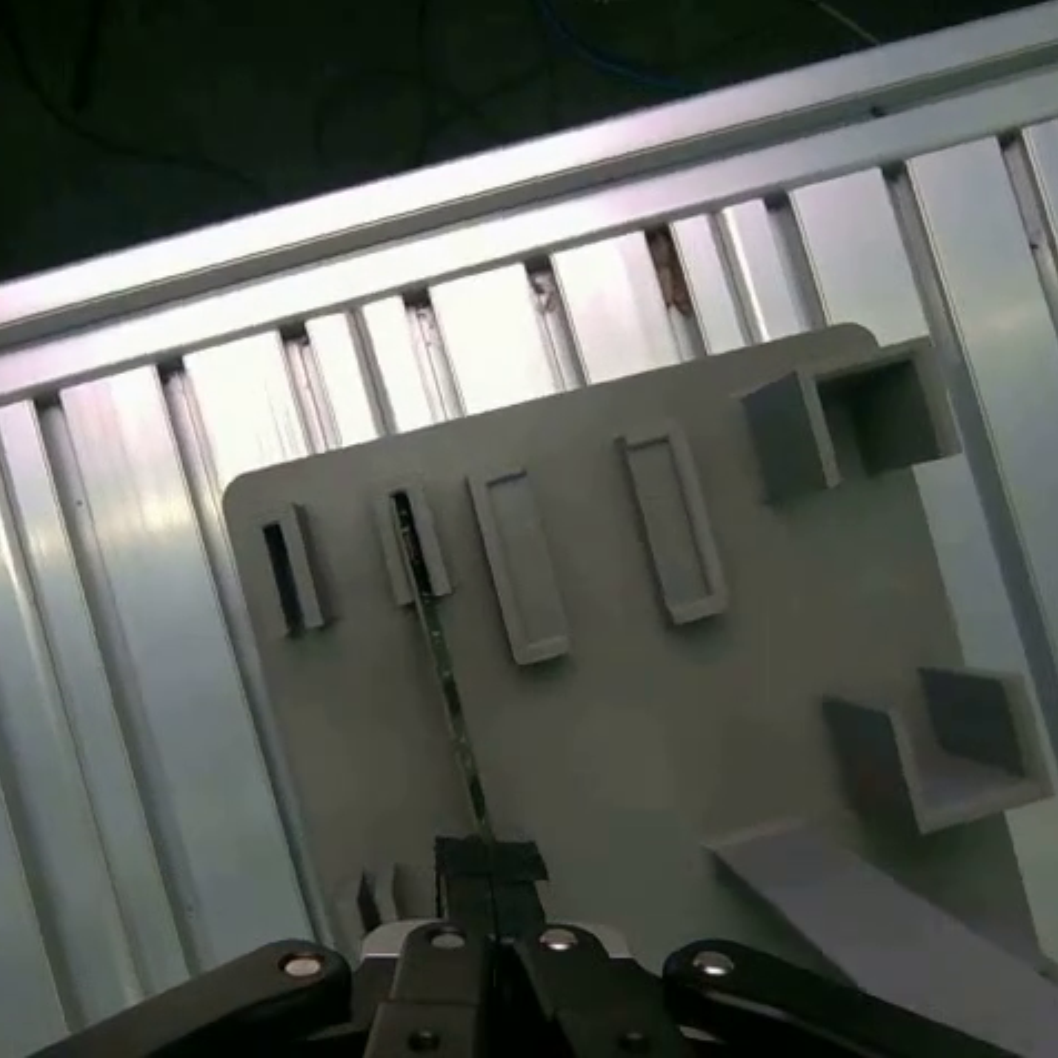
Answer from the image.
Can you measure the grey holder plate at x=656, y=623 to the grey holder block at x=961, y=763? (in cm)

About 9.5 centimetres

Do you know how wide the grey holder block at x=961, y=763 is? (in cm)

About 5.1 centimetres

I'd like the distance from the camera to the grey holder plate at x=656, y=623. (in cm)

About 26.6 centimetres

